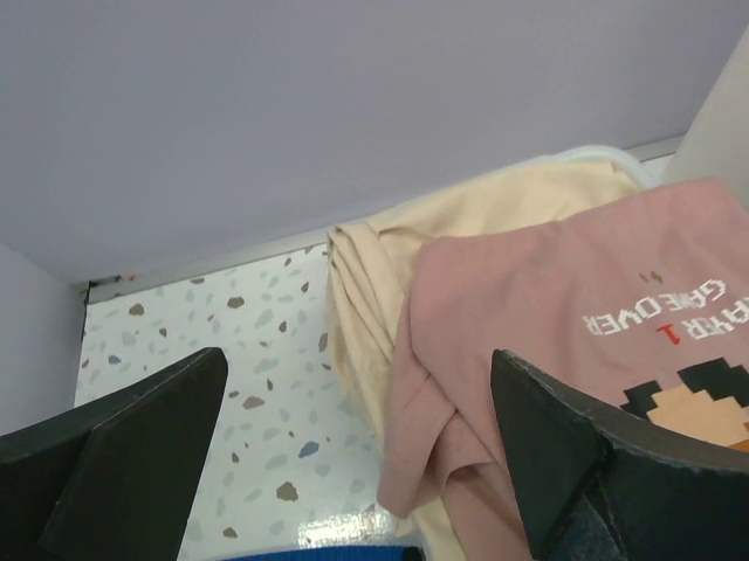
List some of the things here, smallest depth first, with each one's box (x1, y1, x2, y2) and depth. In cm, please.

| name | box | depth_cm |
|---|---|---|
| pink t-shirt | [379, 180, 749, 560] | 28.3 |
| cream cloth | [325, 162, 639, 561] | 31.6 |

